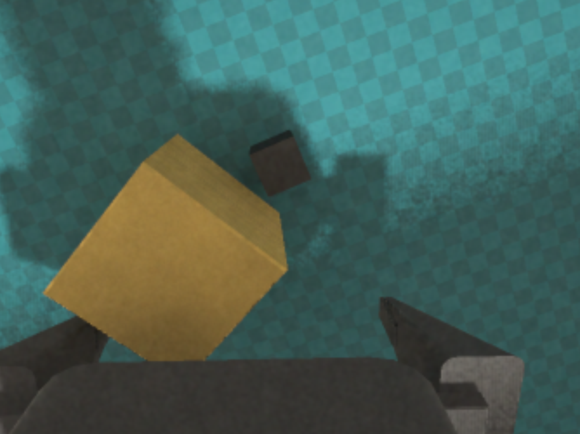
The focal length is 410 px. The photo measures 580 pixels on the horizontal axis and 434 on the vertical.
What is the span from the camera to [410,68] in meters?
0.164

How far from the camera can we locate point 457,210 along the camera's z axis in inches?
7.34

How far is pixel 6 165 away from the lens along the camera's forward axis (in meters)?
0.164

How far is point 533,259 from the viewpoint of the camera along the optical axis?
0.198 metres

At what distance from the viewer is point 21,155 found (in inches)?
6.42

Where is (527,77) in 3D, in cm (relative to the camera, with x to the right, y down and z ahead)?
(9.5, -5.7, 16.8)

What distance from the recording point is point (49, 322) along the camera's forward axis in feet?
0.625

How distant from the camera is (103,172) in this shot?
168 millimetres

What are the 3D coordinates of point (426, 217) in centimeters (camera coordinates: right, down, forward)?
(6.0, -0.1, 18.6)

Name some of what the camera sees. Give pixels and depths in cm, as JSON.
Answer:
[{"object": "block", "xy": [174, 257], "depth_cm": 12.5}, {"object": "cube", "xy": [278, 164], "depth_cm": 15.4}]

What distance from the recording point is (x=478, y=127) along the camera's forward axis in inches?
6.86
